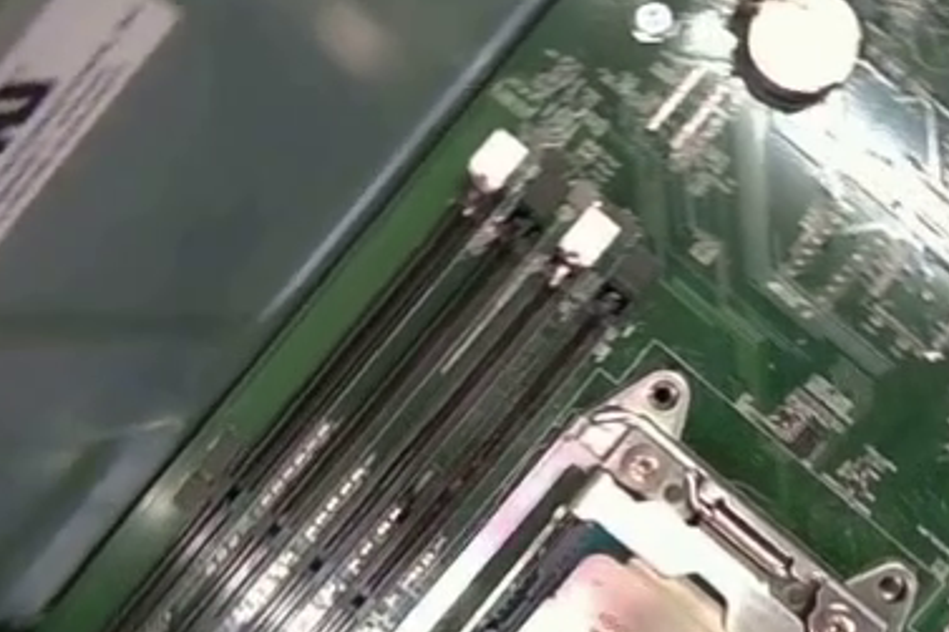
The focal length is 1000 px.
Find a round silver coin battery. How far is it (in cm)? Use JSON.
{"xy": [804, 31], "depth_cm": 18.1}
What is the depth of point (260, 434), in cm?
18.8
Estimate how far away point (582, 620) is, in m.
0.18
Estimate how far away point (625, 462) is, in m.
0.18
